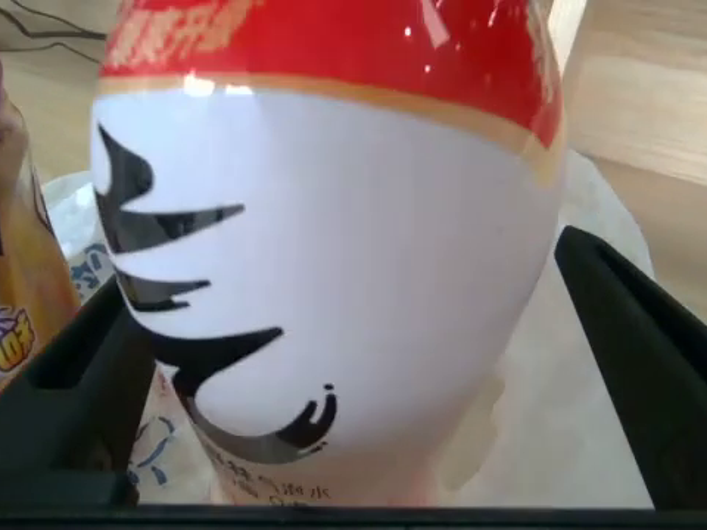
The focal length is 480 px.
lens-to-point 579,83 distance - 14.6 inches.
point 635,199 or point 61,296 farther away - Point 635,199.
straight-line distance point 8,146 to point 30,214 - 0.8 inches.
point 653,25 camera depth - 12.9 inches.
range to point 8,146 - 4.5 inches.
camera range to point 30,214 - 5.0 inches.
